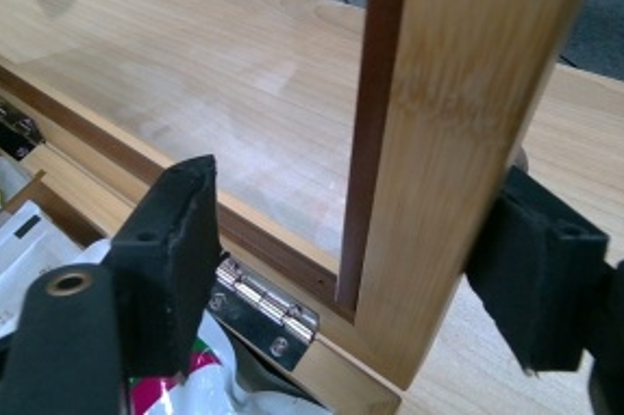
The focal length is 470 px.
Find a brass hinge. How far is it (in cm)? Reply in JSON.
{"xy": [270, 320], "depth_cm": 13.7}
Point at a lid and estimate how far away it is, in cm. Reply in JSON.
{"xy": [379, 81], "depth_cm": 6.4}
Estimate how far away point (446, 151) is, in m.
0.065
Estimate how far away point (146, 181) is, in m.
0.153
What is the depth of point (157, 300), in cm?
7.0
